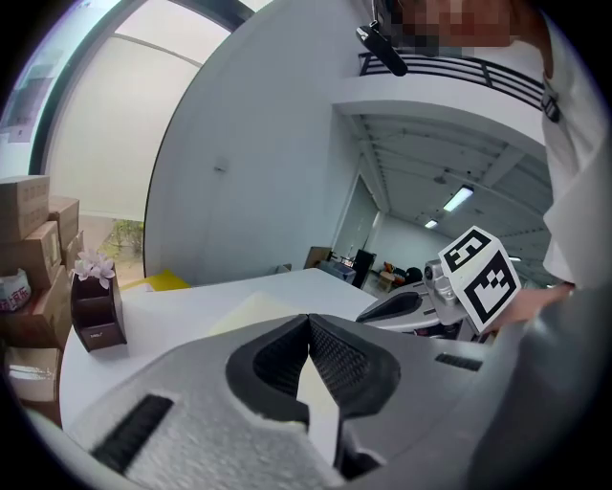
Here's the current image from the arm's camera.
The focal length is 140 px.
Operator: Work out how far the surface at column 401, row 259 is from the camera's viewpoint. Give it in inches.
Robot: 169.9 inches
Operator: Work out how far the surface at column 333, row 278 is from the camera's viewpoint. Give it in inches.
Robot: 38.1 inches
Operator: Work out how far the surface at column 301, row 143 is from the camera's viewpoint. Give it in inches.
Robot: 46.2 inches
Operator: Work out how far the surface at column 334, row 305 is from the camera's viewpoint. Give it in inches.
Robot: 24.9 inches
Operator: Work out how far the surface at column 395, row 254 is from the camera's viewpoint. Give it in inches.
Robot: 173.1 inches
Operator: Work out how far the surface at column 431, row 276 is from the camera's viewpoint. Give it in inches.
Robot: 5.6 inches
